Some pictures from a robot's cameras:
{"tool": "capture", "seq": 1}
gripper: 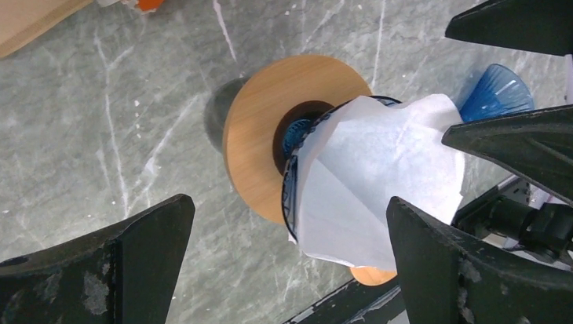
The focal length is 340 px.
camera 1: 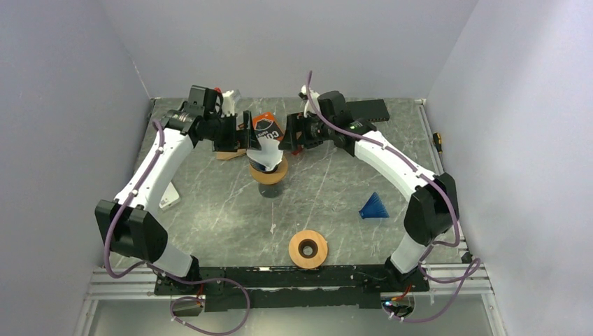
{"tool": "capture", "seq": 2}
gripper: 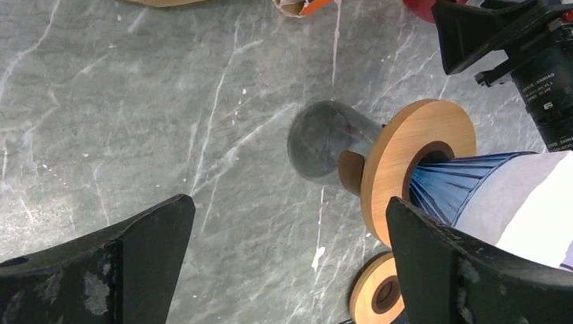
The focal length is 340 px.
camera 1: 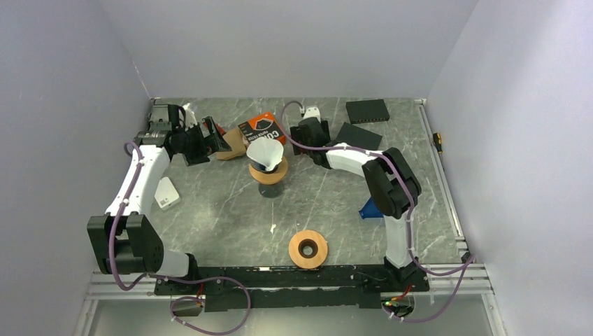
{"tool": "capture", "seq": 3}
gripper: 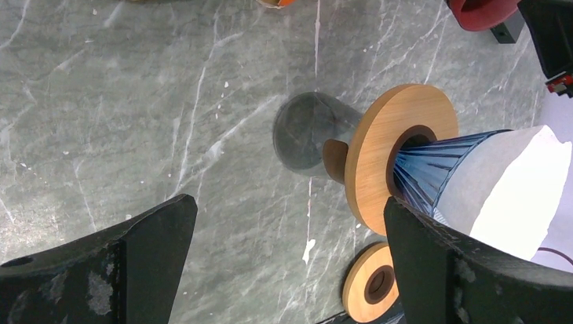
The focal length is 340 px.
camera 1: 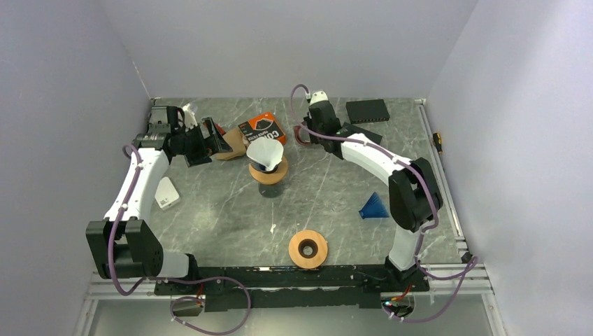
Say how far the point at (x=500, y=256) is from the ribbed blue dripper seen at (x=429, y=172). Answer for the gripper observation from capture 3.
Somewhere around 134mm.
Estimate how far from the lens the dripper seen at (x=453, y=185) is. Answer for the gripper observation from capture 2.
It's 204mm away.
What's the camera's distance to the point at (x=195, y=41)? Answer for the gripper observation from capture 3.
Roughly 288mm from the viewpoint.
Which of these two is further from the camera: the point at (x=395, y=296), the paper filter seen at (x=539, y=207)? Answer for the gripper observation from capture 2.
The point at (x=395, y=296) is deeper.
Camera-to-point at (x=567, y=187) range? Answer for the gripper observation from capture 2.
Maybe 166mm.
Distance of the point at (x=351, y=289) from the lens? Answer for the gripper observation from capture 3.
446mm from the camera.
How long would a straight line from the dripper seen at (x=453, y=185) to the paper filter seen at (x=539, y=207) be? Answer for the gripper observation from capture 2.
Straight line: 50mm.
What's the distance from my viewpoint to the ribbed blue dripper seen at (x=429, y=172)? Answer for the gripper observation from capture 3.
Looks like 208mm.
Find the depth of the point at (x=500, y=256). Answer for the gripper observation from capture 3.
Around 80mm.
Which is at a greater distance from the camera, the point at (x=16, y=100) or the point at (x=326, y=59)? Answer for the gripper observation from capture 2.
the point at (x=326, y=59)
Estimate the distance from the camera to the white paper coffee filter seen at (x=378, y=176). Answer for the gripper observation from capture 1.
About 149mm from the camera.
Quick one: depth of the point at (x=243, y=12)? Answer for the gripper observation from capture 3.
The point at (x=243, y=12) sits about 303mm away.
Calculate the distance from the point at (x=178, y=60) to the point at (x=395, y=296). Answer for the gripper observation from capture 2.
They're about 431mm apart.
